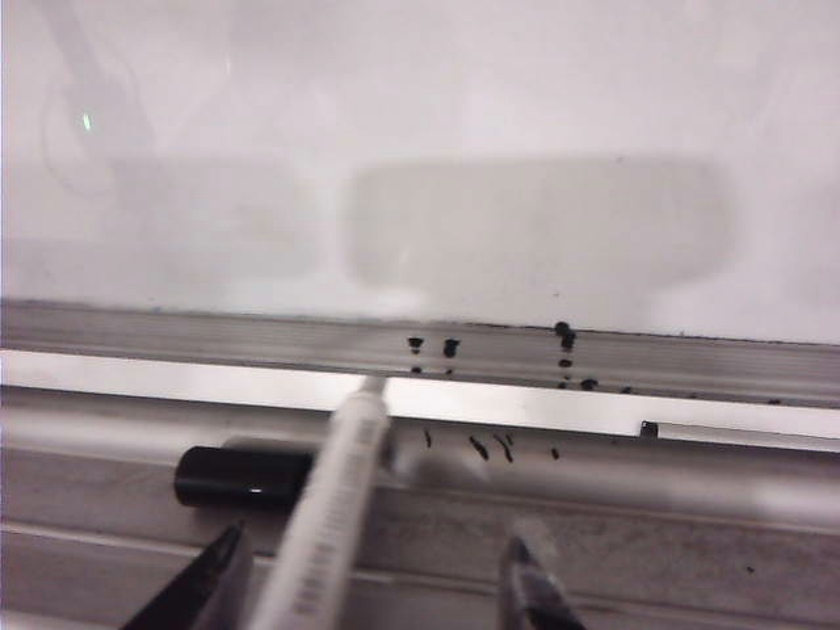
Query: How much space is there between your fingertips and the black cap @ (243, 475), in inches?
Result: ~2.6 inches
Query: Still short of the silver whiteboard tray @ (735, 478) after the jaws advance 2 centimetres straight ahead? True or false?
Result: true
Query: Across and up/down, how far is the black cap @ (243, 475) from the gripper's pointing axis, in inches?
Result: 1.5 inches to the left, 1.3 inches down
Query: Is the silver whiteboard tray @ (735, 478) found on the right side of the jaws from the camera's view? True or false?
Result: true
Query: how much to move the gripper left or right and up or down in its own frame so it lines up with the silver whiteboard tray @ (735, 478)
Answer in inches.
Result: 3.2 inches to the right, 1.1 inches down
